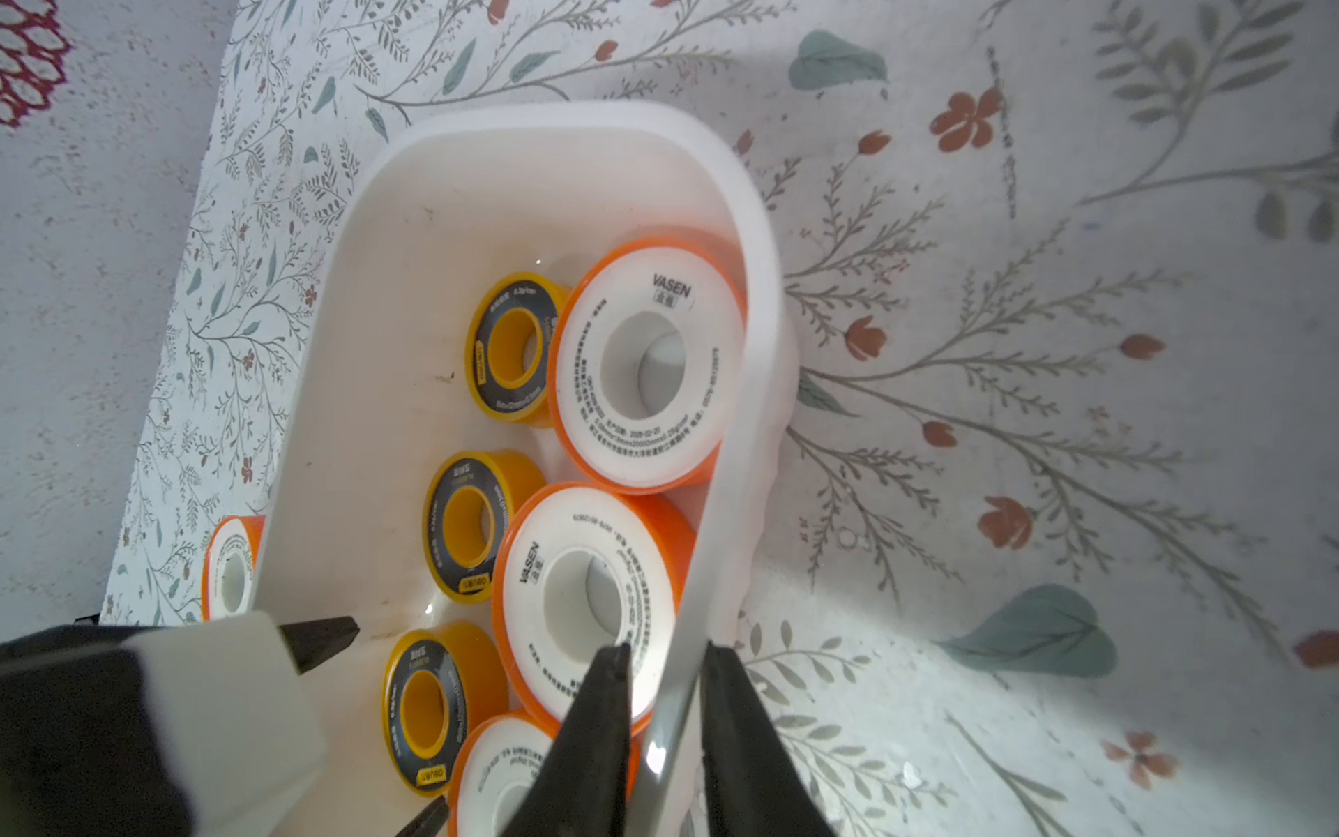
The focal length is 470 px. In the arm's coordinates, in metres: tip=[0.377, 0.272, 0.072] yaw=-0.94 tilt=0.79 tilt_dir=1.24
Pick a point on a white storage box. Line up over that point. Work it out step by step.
White storage box: at (752, 289)
Spot straight below the gripper: (666, 676)
Error right in the picture ~ 0.023 m
Error up in the picture ~ 0.069 m
Picture right, in the arm's axes = (cos(yaw), sin(yaw)) = (cos(-0.94), sin(-0.94)) = (0.590, -0.808)
Picture up, in the arm's axes = (-sin(yaw), cos(yaw)) = (0.808, 0.590)
Move = error right * picture right + error up * picture up = 0.023 * (0.590, -0.808) + 0.069 * (0.808, 0.590) = (0.069, 0.022) m
Target = tip + move = (0.377, 0.272) + (0.069, 0.022) = (0.446, 0.294) m
Distance to move = sqrt(0.069**2 + 0.022**2) = 0.072 m
Already lined up (within 0.02 m)? 0.072 >= 0.02, so no
